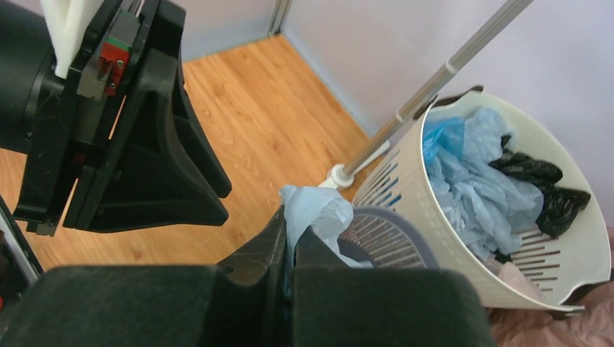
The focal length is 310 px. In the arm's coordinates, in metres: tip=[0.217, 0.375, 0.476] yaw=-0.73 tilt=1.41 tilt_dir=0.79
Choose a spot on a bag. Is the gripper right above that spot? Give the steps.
Bag: at (315, 206)
Spot straight below the gripper: (291, 212)
Offset right in the picture ~ 0.002 m
Offset up in the picture ~ -0.007 m
Picture right, in the arm's axes = (cos(yaw), sin(yaw)) = (cos(-0.73), sin(-0.73)) = (0.745, -0.667)
Picture up, in the arm's axes = (-sin(yaw), cos(yaw)) = (0.667, 0.745)
Move = offset right * picture right + offset up * picture up = 0.002 * (0.745, -0.667) + (-0.007) * (0.667, 0.745) = (-0.003, -0.007) m
Target = tip + move = (0.217, 0.375) + (-0.003, -0.007) = (0.214, 0.368) m
Distance to move = sqrt((-0.003)**2 + (-0.007)**2) = 0.008 m
Lined up (within 0.02 m)? 0.008 < 0.02, so yes
